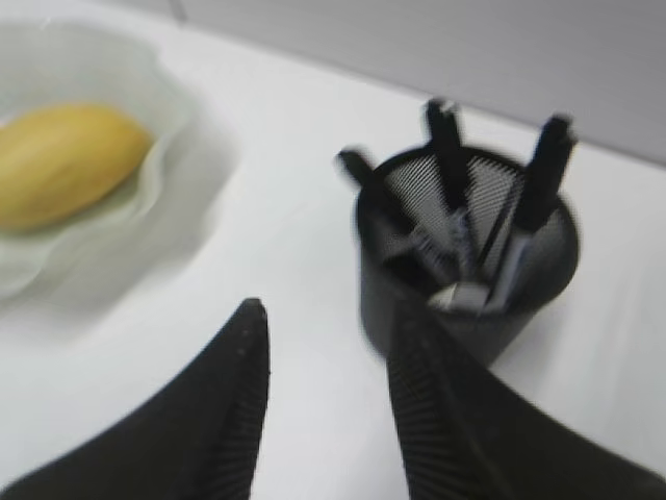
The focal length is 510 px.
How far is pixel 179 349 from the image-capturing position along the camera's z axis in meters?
0.250

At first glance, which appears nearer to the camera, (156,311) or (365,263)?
(365,263)

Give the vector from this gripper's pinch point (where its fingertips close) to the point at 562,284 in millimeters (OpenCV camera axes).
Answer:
(77, -8, 50)

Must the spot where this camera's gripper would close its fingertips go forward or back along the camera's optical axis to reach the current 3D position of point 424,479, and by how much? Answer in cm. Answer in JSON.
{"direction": "back", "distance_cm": 3.3}

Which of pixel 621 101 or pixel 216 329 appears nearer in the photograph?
pixel 216 329

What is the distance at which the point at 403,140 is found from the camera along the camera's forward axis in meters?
0.325

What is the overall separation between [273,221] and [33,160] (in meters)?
0.126

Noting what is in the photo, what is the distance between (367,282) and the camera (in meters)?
0.197

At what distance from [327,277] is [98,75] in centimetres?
20.4

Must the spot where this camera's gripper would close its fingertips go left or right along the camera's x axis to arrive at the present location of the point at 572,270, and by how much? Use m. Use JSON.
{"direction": "right", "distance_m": 0.081}

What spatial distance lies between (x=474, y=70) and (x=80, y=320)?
26.5 cm

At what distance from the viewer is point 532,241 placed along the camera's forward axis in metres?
0.184

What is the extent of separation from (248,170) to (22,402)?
0.164 metres

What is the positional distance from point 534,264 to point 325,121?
17.6 cm

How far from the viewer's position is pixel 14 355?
252 mm

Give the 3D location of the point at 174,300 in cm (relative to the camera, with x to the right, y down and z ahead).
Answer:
(-8.3, 3.6, 26.3)

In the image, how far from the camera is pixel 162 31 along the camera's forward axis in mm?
392

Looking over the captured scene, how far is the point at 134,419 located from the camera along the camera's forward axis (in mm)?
73

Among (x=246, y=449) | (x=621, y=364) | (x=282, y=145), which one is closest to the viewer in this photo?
(x=246, y=449)

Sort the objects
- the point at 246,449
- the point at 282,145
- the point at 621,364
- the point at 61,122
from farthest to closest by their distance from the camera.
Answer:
the point at 282,145 > the point at 61,122 > the point at 621,364 > the point at 246,449

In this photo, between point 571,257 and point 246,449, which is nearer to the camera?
point 246,449

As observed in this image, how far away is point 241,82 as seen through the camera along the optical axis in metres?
0.353

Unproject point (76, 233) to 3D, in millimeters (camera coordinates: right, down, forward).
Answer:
(-129, 1, 257)

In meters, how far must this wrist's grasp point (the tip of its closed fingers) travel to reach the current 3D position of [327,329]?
0.135

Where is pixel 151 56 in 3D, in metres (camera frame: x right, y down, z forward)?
(-0.112, -0.106, 0.312)

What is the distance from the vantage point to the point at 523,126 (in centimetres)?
33.1

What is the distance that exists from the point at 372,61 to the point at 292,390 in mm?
221
